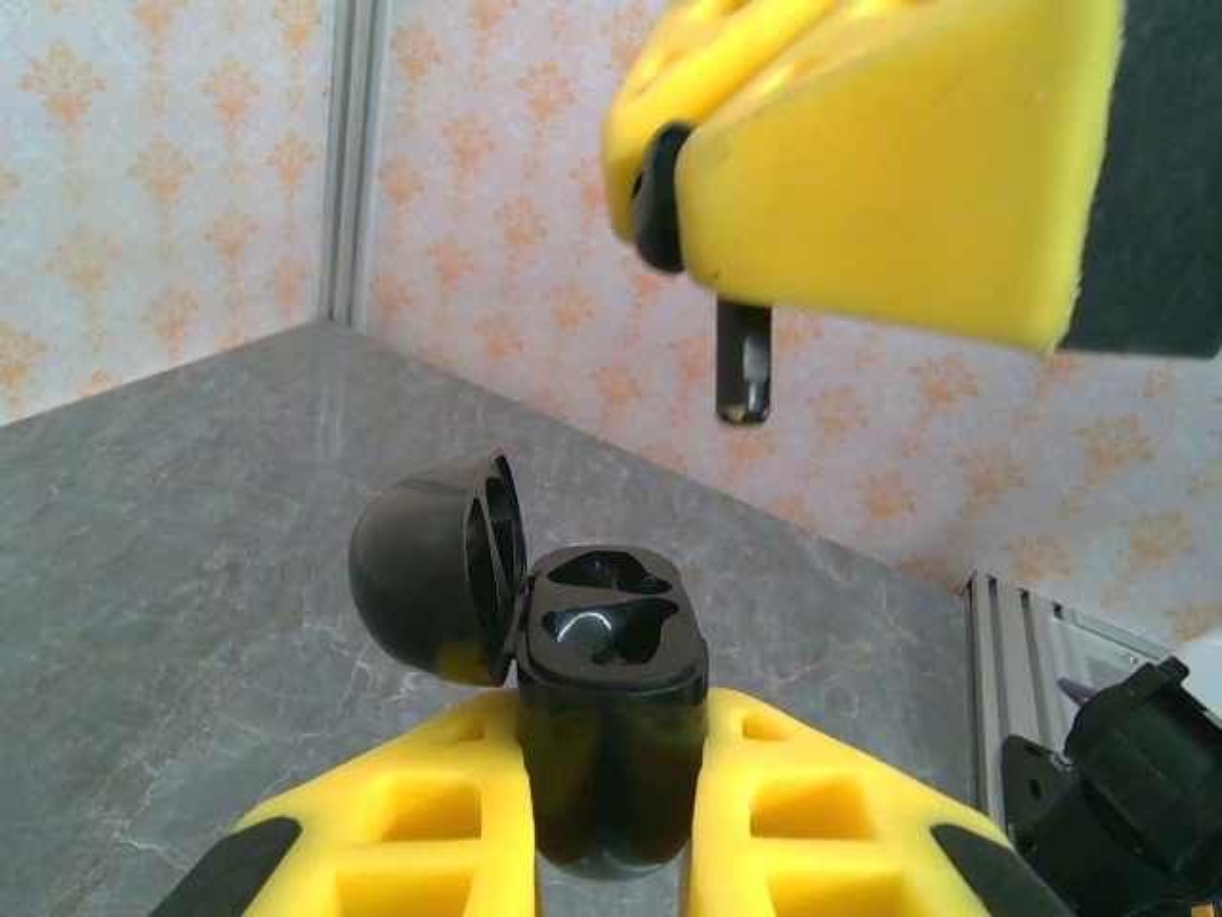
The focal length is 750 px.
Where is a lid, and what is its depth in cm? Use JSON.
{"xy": [440, 543], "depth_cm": 7.1}
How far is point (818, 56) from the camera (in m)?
0.068
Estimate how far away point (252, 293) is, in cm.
75.0
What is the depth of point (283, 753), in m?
0.380
